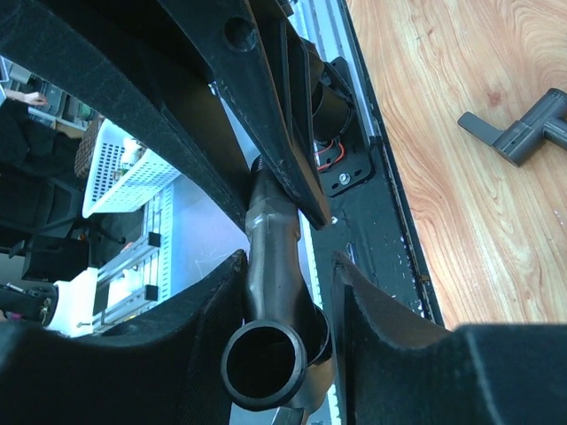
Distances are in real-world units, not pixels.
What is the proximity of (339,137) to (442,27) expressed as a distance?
17.0 centimetres

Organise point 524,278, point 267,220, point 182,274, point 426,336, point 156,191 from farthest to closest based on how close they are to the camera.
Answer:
point 156,191 > point 182,274 > point 524,278 > point 267,220 > point 426,336

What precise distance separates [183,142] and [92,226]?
354.2 centimetres

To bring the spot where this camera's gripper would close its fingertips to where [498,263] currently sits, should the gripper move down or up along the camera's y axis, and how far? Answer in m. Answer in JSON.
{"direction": "down", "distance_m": 0.025}

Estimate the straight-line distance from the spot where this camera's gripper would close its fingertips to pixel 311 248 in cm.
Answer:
32.7

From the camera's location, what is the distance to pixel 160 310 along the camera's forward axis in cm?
9.1

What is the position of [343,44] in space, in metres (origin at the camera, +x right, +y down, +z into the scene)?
(0.086, -0.240, 0.537)

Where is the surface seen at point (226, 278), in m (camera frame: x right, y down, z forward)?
(-0.017, 0.019, 0.113)

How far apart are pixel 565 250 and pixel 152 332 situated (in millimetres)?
319

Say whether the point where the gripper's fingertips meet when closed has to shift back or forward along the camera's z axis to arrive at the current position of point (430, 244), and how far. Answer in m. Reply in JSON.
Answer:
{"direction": "forward", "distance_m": 0.214}

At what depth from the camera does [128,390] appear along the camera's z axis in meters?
0.055

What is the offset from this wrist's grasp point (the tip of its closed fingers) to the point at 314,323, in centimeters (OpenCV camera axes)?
(0.6, 1.5, -3.5)

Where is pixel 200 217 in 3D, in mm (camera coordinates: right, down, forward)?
(-147, 9, 695)

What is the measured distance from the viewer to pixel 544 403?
0.096 ft

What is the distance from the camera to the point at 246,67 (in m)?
0.111

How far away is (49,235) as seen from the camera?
9.854ft

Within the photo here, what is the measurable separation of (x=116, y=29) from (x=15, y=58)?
0.027 m

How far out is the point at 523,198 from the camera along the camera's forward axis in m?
0.312

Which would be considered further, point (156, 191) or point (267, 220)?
point (156, 191)

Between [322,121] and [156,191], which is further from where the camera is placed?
[156,191]

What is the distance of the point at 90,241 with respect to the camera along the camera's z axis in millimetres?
3472

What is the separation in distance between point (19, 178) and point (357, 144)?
3.104 meters

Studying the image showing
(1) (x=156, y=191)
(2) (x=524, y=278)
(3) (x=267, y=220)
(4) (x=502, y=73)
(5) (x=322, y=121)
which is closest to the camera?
(3) (x=267, y=220)

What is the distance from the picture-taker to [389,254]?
1.292 ft

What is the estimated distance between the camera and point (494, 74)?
1.180ft

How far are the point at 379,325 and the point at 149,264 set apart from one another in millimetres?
776

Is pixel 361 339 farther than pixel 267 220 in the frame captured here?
No
